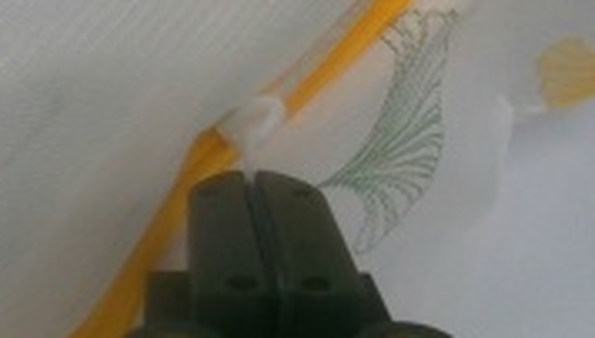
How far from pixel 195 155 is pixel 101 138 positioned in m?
0.023

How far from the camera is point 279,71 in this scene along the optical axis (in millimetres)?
179

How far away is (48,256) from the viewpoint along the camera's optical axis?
5.37 inches

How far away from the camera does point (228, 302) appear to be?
8.1 centimetres

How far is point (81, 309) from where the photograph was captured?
0.142 meters

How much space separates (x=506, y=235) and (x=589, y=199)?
40 millimetres

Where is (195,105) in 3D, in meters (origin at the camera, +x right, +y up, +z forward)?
(-0.024, 0.014, 0.165)

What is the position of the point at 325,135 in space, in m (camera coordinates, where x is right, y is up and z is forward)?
(0.006, 0.008, 0.182)

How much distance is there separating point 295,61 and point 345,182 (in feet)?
0.106

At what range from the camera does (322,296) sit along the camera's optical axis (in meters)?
0.081

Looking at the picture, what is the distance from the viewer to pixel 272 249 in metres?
0.091

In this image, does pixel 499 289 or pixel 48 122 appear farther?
pixel 499 289

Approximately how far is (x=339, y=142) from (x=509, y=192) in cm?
6.3

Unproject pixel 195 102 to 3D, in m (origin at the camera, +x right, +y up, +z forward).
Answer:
(-0.024, 0.015, 0.165)

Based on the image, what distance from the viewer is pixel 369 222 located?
18.8cm

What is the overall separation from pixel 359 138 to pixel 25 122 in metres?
0.086

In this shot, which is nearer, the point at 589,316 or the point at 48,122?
the point at 48,122

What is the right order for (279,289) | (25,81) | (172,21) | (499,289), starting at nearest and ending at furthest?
(279,289), (25,81), (172,21), (499,289)

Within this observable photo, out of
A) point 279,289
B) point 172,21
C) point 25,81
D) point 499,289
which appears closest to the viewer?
point 279,289

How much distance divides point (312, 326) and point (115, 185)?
0.266 feet

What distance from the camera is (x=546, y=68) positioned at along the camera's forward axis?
0.749ft

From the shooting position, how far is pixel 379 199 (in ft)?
0.624
